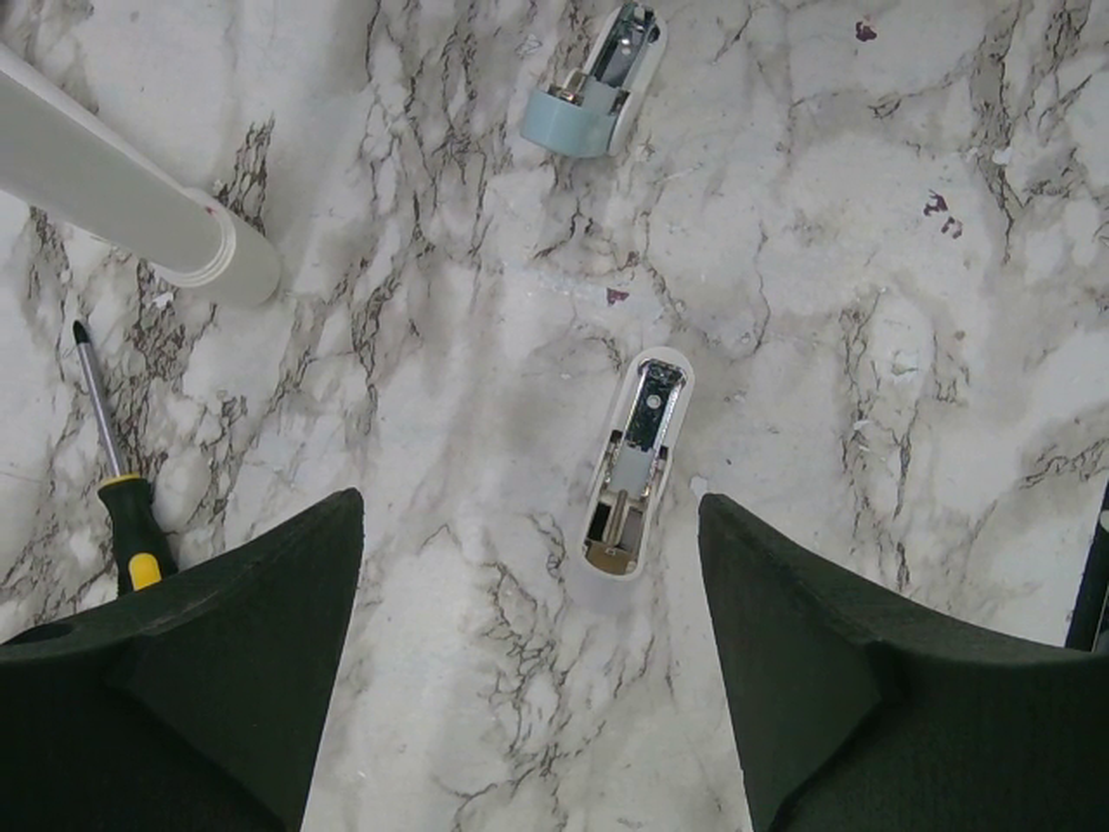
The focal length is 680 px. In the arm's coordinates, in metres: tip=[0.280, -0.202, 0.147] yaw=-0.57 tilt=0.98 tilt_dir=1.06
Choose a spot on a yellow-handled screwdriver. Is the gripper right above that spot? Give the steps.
Yellow-handled screwdriver: pixel (141, 546)
Where the gripper would land: (571, 502)
Error right in the picture ≈ -0.173 m
Error up in the picture ≈ -0.017 m
Picture right, in the arm's axes = (cos(yaw), sin(yaw)) = (cos(-0.57), sin(-0.57)) = (0.842, -0.540)
Picture up, in the arm's axes = (-sin(yaw), cos(yaw)) = (0.540, 0.842)
Move = error right · picture right + error up · picture up = -0.173 · (0.842, -0.540) + (-0.017) · (0.540, 0.842) = (-0.155, 0.079) m
Target = tip + move = (0.280, -0.202) + (-0.155, 0.079) = (0.125, -0.123) m
Length of the move = √((-0.155)² + 0.079²) = 0.174 m
Lined up (within 0.02 m)? 0.174 ≥ 0.02, so no
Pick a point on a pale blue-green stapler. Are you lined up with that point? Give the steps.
Pale blue-green stapler: pixel (583, 120)
Where the gripper would land: (571, 502)
Error right in the picture ≈ 0.010 m
Error up in the picture ≈ 0.125 m
Picture right, in the arm's axes = (cos(yaw), sin(yaw)) = (cos(-0.57), sin(-0.57)) = (0.842, -0.540)
Picture up, in the arm's axes = (-sin(yaw), cos(yaw)) = (0.540, 0.842)
Move = error right · picture right + error up · picture up = 0.010 · (0.842, -0.540) + 0.125 · (0.540, 0.842) = (0.076, 0.100) m
Target = tip + move = (0.280, -0.202) + (0.076, 0.100) = (0.356, -0.102) m
Length of the move = √(0.076² + 0.100²) = 0.126 m
Lined up (within 0.02 m)? 0.126 ≥ 0.02, so no
